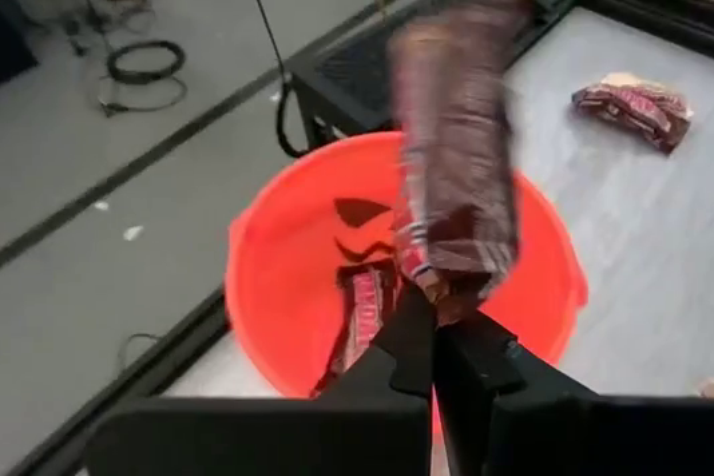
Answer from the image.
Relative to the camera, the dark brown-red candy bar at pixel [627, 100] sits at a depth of 37.8 cm.
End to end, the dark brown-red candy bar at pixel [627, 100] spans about 8.9 cm.
